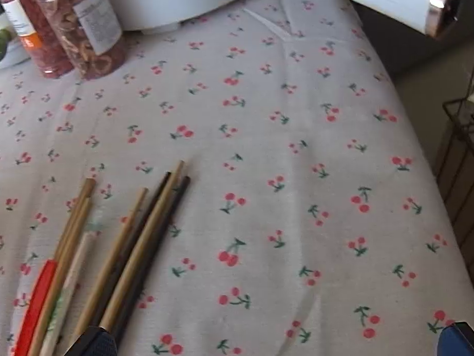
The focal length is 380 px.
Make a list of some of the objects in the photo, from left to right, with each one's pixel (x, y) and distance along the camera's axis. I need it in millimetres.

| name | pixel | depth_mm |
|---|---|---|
| wooden chopstick | [122, 288] | 209 |
| wooden chopstick | [122, 243] | 226 |

